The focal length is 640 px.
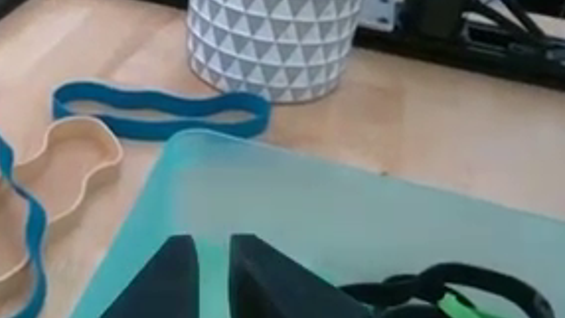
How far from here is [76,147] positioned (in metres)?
0.398

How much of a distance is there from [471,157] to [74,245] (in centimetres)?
28.8

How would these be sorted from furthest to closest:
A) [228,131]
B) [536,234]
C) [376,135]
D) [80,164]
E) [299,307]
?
[376,135] → [228,131] → [80,164] → [536,234] → [299,307]

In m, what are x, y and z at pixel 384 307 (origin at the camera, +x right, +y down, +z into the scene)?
(0.047, 0.072, 0.332)

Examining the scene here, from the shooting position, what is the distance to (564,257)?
0.335m

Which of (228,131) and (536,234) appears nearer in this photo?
(536,234)

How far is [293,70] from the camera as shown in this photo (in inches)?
18.66

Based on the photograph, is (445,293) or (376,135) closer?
(445,293)

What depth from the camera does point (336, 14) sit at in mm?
460

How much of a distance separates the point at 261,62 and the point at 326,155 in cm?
8.2

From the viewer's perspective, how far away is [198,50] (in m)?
0.488

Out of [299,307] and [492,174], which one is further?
[492,174]

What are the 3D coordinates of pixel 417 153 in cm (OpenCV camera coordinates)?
(9.1, -0.4, 47.6)

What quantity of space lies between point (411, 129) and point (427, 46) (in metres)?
0.127

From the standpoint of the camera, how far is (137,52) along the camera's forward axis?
20.43 inches

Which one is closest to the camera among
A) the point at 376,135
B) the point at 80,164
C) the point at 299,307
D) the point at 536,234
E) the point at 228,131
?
the point at 299,307

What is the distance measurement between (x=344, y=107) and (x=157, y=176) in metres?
0.235

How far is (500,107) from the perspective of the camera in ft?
1.818

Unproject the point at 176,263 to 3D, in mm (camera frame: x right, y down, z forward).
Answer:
(-15, 15, 92)

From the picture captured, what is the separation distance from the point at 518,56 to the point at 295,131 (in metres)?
0.238

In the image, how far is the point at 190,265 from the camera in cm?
9.2

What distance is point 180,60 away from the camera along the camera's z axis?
0.519m

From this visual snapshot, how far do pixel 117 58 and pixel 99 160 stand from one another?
141 millimetres
